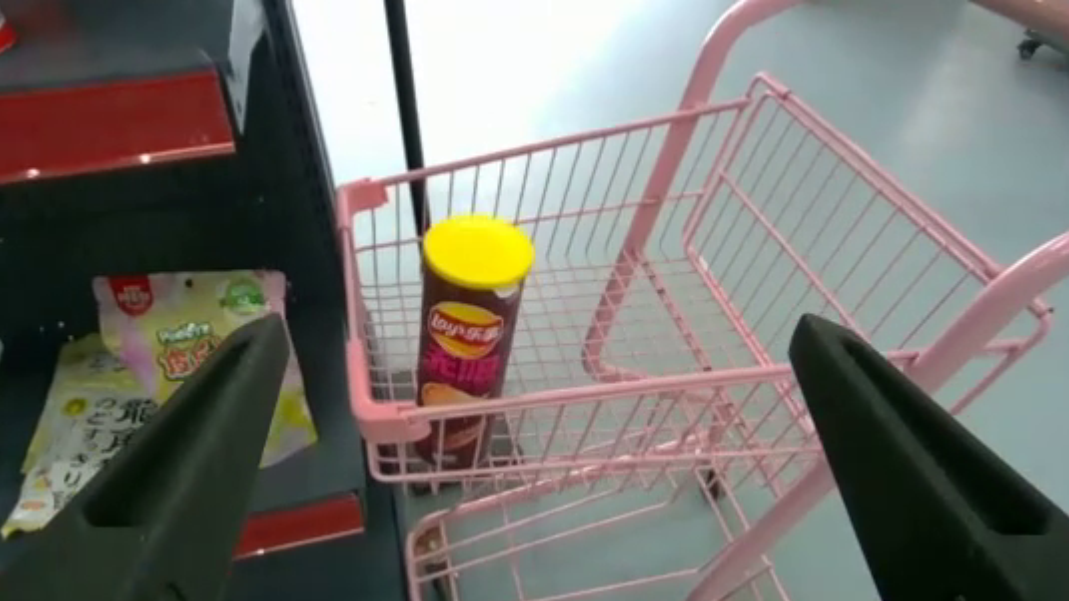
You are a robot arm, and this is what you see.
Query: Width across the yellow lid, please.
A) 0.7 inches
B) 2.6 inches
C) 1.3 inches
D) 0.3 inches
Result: B)
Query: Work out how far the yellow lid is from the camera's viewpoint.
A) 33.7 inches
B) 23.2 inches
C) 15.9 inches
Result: C)
